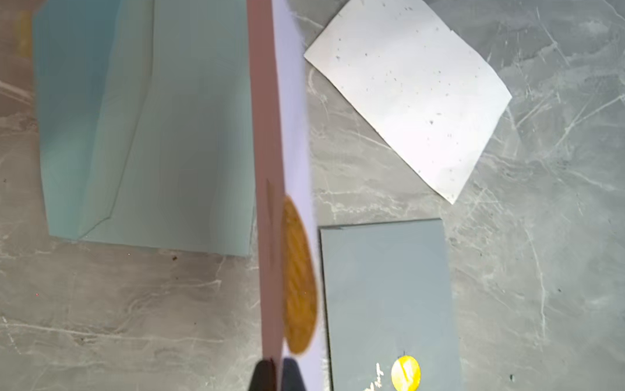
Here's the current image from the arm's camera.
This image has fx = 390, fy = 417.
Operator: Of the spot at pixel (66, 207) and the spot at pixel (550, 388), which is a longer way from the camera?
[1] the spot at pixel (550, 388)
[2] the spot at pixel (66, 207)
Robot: 1
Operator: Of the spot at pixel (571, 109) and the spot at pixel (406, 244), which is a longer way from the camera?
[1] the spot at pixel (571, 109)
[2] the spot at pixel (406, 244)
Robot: 1
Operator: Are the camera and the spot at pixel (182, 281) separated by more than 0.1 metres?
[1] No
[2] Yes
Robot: 2
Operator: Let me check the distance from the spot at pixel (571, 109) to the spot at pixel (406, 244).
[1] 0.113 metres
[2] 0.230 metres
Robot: 2
